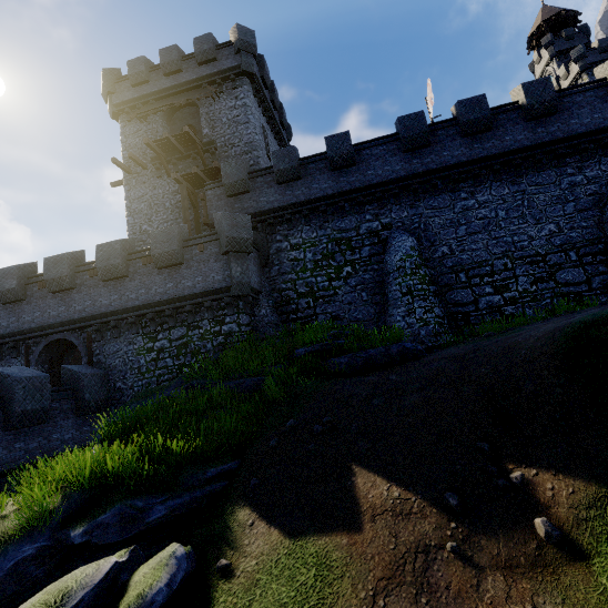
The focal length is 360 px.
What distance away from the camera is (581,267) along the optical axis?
16333mm

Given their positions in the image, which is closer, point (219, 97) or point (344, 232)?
point (344, 232)

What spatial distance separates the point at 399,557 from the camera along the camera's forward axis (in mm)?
5501

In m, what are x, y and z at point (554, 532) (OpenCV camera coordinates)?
(3.69, 3.35, 5.22)

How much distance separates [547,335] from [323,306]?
11519 mm

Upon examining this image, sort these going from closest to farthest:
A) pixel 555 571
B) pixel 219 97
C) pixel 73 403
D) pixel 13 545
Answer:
pixel 555 571 < pixel 13 545 < pixel 73 403 < pixel 219 97

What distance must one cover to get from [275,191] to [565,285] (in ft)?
49.7

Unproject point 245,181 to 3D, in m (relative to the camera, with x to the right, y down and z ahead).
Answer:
(-3.20, -6.80, 19.55)

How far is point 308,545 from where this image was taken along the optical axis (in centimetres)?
605

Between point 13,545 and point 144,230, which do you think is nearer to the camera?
point 13,545

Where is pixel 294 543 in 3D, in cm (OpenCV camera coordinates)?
(-16, 410, 617)

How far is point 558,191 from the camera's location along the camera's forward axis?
17.0 metres

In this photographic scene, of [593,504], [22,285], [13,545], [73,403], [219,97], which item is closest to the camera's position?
[593,504]

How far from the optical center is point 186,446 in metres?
8.40

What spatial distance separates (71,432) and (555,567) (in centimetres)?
1674

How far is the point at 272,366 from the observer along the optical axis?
511 inches

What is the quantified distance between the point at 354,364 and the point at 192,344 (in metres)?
8.32

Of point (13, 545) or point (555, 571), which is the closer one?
point (555, 571)

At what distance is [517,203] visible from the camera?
56.8 ft

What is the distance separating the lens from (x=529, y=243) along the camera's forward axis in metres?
17.0

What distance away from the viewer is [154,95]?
2466 cm

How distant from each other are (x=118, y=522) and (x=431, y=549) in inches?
224

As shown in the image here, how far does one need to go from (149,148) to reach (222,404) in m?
18.4
